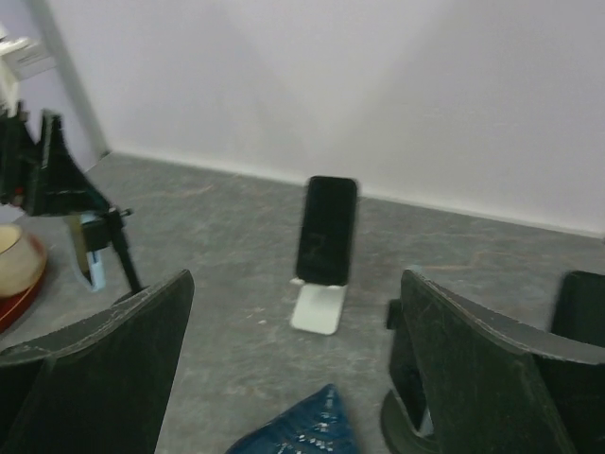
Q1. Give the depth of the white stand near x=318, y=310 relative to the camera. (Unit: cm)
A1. around 54.6 cm

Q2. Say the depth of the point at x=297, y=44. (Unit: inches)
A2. around 25.9 in

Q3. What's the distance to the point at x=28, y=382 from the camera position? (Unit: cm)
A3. around 6.0 cm

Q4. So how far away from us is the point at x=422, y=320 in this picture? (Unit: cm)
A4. around 12.5 cm

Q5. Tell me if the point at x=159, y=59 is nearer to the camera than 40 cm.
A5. no

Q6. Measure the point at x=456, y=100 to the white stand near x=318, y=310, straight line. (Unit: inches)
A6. around 16.6 in

